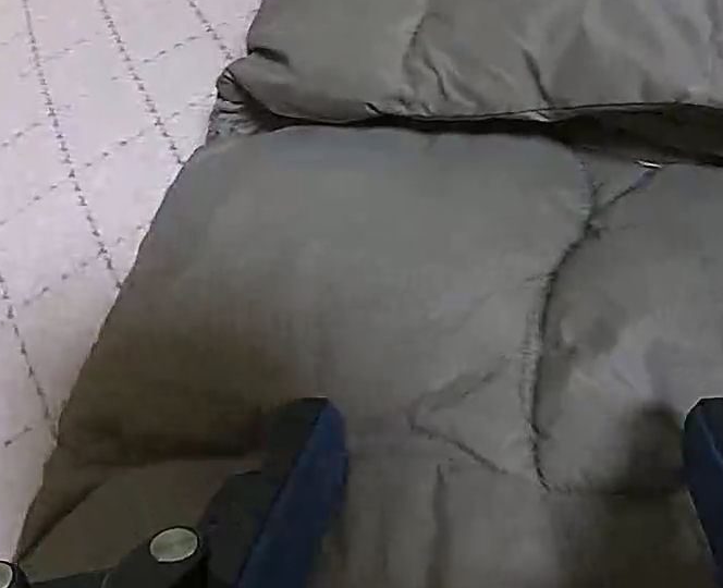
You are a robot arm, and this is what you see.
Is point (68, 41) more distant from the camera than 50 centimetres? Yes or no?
no
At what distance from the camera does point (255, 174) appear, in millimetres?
161 millimetres
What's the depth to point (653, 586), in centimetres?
10.5 centimetres
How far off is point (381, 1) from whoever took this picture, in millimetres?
162 millimetres
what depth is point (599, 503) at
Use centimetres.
11.5 centimetres
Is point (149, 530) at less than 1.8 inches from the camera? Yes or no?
no
